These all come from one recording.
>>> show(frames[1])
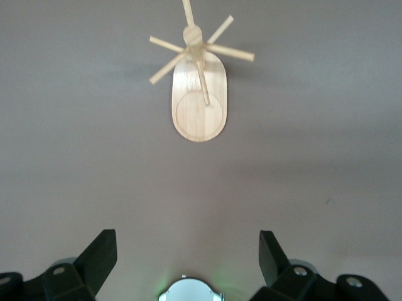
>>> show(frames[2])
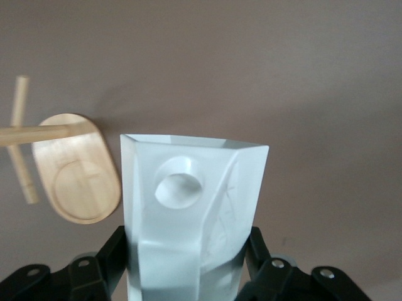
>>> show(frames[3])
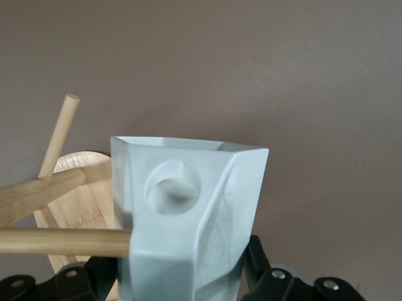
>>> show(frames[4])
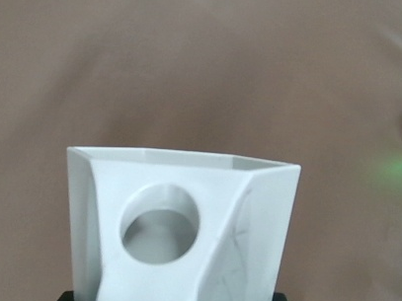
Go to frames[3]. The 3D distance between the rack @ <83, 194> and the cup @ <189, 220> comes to 279 millimeters.
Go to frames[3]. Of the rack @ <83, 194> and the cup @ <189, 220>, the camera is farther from the rack.
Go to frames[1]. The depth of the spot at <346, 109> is 609 millimeters.
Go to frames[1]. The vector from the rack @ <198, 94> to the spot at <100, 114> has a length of 256 millimeters.
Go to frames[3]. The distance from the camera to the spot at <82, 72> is 348 millimeters.
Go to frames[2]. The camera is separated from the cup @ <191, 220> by 108 millimeters.
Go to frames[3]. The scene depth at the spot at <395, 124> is 461 millimeters.
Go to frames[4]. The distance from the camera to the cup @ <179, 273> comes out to 122 millimeters.
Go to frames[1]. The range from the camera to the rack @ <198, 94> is 597 millimeters.
